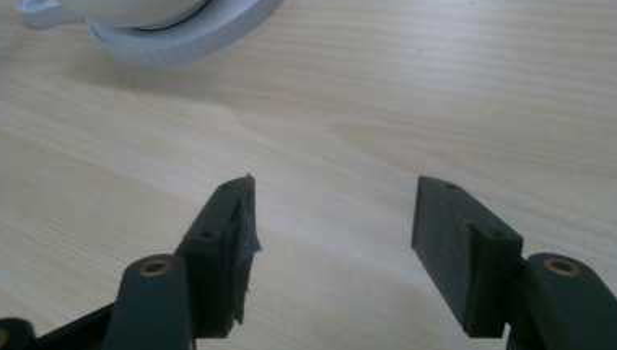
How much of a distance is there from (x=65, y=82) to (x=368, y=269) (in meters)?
0.262

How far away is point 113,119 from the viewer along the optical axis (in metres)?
0.230

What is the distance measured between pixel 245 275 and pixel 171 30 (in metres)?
0.212

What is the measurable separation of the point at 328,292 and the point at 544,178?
0.105 m

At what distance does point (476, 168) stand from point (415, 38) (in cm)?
9.2

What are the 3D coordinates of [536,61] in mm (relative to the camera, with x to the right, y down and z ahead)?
(118, -59, 184)

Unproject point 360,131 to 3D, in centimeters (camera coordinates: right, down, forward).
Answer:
(2.7, -2.3, 18.5)

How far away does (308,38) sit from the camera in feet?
0.754

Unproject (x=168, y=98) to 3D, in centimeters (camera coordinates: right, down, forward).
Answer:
(-9.1, -5.0, 22.9)

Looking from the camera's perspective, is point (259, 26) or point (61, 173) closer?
point (61, 173)

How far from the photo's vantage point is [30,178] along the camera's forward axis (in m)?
0.220

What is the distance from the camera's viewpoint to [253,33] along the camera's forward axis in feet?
0.800

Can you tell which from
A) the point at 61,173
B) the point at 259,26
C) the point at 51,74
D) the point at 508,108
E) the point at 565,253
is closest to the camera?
the point at 565,253

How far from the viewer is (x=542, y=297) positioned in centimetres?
6.1

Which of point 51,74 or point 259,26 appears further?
point 51,74

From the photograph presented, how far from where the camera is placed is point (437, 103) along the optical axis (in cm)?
18.4

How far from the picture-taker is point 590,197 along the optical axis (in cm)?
14.6

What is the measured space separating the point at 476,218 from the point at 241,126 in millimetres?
152

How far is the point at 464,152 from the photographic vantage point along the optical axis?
167 mm

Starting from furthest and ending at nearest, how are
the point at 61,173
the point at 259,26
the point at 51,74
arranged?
1. the point at 51,74
2. the point at 259,26
3. the point at 61,173

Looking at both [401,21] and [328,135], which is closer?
[328,135]

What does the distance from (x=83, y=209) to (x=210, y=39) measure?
0.132 meters

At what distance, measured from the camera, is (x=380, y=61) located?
207mm
